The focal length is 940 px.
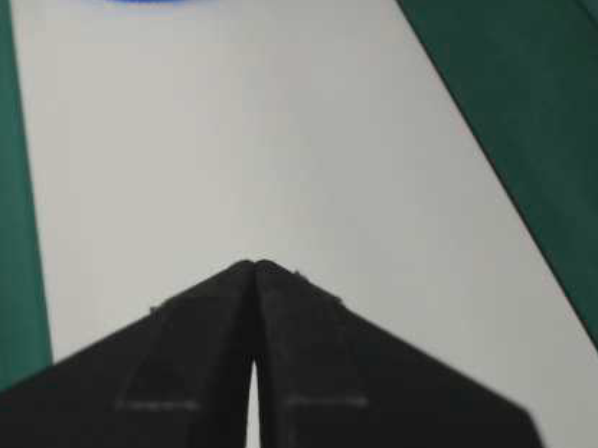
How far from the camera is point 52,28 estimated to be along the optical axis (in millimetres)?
486

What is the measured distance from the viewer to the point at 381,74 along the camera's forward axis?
0.488m

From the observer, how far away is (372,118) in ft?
1.521

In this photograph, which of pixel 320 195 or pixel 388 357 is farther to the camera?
pixel 320 195

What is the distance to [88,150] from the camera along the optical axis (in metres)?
0.429

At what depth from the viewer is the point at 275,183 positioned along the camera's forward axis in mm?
427

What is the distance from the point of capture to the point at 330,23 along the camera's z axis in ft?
1.683

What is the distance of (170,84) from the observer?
466mm

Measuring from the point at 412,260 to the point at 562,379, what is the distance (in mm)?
79

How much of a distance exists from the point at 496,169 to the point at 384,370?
1.203 ft

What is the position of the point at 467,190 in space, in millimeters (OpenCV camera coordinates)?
(78, -15, 436)

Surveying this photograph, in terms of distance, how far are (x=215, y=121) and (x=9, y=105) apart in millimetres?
100

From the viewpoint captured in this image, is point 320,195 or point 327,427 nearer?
point 327,427

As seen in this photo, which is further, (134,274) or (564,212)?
(564,212)

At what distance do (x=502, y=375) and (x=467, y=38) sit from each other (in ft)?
0.730

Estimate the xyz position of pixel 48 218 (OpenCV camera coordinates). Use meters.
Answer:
(-0.107, -0.003, 0.398)

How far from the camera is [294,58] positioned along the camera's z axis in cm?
49.0

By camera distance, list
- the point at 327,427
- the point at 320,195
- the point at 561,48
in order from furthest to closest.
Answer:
the point at 561,48 → the point at 320,195 → the point at 327,427

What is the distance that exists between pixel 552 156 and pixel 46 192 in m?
0.241

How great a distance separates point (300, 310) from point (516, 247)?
31.2 centimetres

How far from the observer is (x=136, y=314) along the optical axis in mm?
369

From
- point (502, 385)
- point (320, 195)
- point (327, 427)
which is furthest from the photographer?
point (320, 195)

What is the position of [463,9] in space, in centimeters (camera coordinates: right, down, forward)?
(9.3, -12.1, 54.0)
